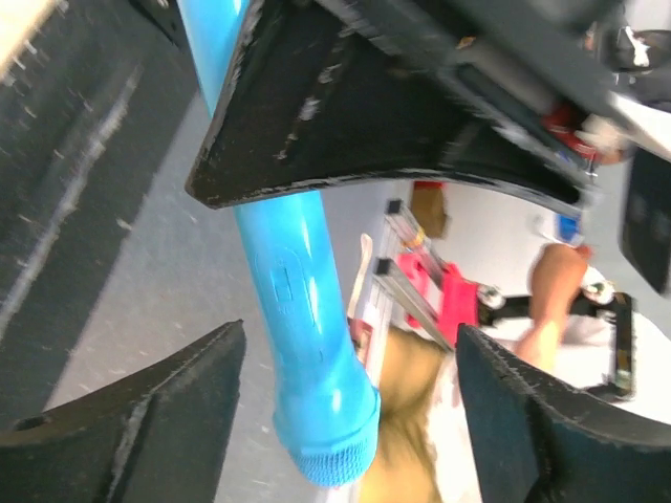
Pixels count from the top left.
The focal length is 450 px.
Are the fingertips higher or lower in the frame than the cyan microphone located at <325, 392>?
The fingertips are higher in the frame.
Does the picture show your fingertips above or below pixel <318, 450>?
The fingertips appear above pixel <318, 450> in the picture.
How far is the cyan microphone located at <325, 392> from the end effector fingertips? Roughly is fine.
5 centimetres from the fingertips.
